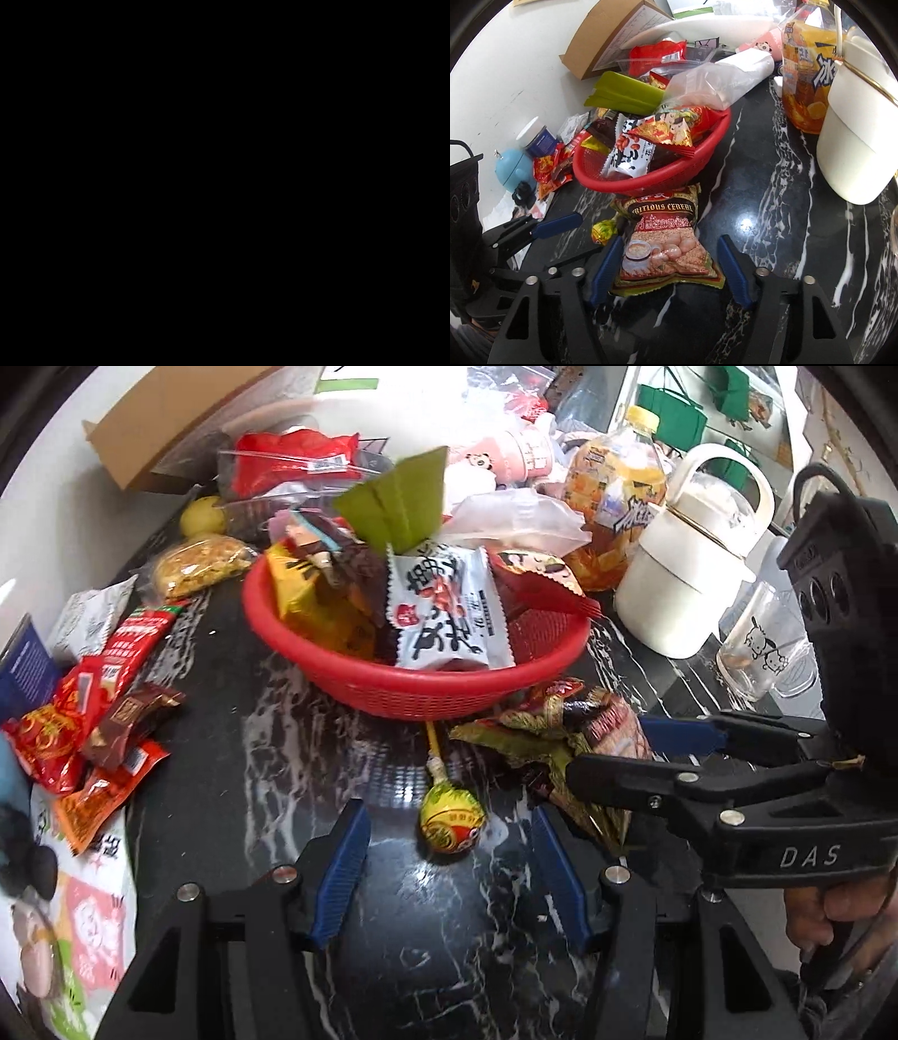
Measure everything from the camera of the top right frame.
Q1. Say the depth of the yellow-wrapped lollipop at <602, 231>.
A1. Approximately 149 millimetres

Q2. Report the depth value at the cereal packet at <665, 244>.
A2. Approximately 100 millimetres

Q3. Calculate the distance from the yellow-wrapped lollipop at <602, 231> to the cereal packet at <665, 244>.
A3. Approximately 77 millimetres

